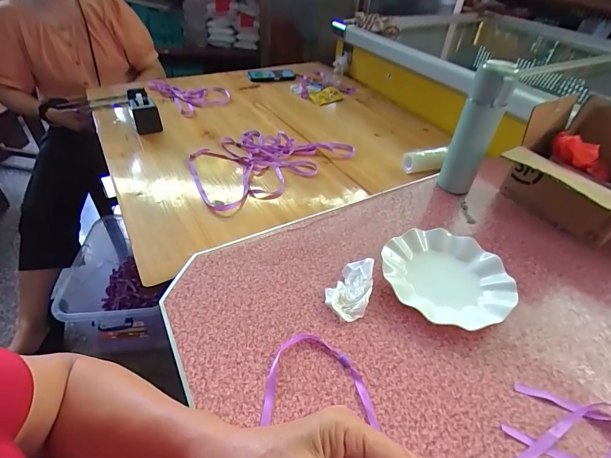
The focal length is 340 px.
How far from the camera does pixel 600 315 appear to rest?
48.3 cm

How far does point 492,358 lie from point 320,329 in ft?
0.721

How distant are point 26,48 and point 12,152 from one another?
37.93 inches

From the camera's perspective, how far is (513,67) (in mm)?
515

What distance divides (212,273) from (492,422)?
1.312ft

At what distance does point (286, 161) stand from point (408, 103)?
806 mm

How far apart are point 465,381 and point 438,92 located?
1205 mm

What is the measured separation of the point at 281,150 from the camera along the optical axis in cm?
81.2

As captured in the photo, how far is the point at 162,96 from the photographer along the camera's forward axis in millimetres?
1067

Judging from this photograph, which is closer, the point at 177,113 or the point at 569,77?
the point at 177,113

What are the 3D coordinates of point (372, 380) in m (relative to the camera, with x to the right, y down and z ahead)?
(0.080, 0.179, 0.401)

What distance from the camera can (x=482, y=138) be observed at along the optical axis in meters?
0.610

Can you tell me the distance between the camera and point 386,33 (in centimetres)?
110.4

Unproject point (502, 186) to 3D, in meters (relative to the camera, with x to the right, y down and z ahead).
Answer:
(0.396, -0.085, 0.678)

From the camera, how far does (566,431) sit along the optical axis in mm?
365

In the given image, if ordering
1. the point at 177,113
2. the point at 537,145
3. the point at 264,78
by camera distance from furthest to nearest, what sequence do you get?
the point at 264,78, the point at 177,113, the point at 537,145

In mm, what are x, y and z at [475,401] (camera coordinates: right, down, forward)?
(196, 198, 389)

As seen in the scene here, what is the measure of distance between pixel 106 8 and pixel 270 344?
1468mm

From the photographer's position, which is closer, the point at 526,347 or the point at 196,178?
the point at 526,347

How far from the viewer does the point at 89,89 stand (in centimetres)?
112.0

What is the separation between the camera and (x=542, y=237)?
0.596 metres

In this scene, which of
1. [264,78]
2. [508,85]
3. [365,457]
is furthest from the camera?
[264,78]

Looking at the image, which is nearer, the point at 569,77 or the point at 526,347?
the point at 526,347
